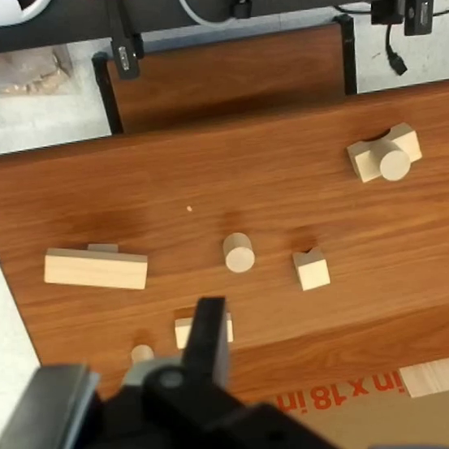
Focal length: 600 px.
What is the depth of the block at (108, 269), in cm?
53.5
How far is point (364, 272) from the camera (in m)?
0.664
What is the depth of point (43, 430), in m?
0.094
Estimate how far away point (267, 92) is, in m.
0.932
